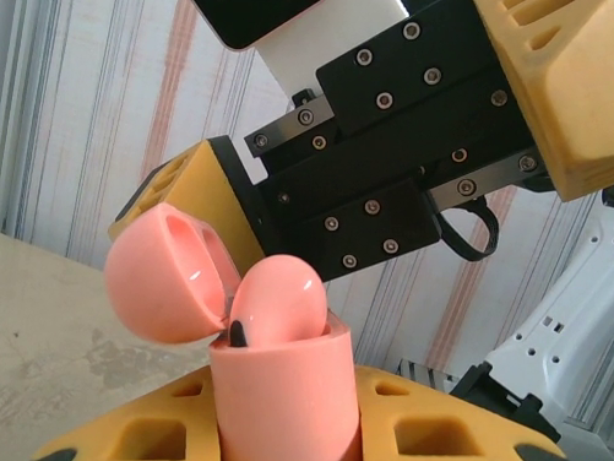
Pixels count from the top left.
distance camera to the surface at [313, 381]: 2.6 in.
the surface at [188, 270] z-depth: 3.2 in.
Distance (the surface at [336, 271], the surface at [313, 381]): 4.2 in.
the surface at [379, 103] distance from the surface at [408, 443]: 4.2 in.
